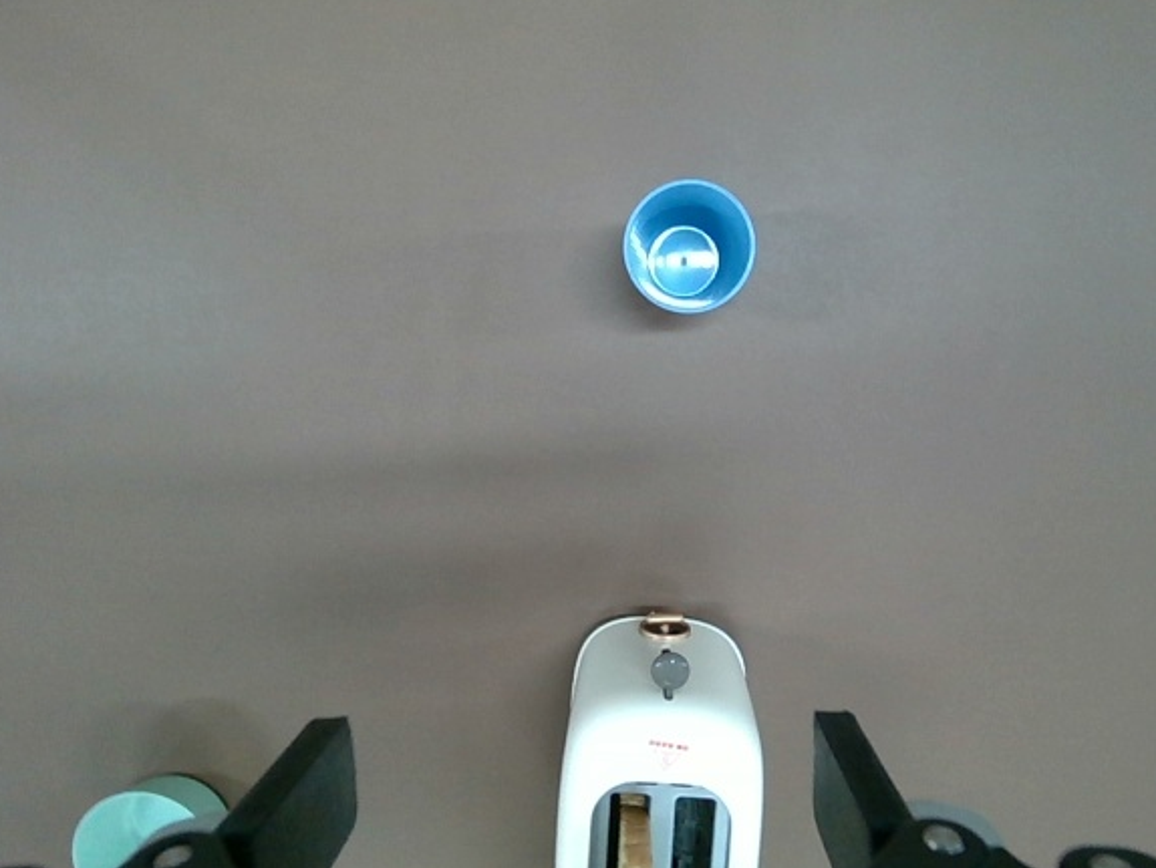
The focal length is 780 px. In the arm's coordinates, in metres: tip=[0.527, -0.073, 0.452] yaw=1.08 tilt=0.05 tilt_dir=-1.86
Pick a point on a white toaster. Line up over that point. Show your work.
White toaster: at (661, 784)
Where the gripper would land: (645, 446)
Error right in the image ≈ 0.013 m
Error up in the image ≈ -0.194 m
Image right, in the arm's axes = (cos(yaw), sin(yaw)) = (cos(1.08), sin(1.08)) = (0.471, 0.882)
Image up, in the arm's axes = (-sin(yaw), cos(yaw)) = (-0.882, 0.471)
Move = error right × image right + error up × image up = 0.013 × (0.471, 0.882) + (-0.194) × (-0.882, 0.471) = (0.177, -0.080) m
Target = tip + move = (0.527, -0.073) + (0.177, -0.080) = (0.704, -0.153) m
Length of the move = √(0.177² + (-0.080)²) = 0.194 m
Lined up before the move (within 0.02 m)? 0.194 ≥ 0.02, so no
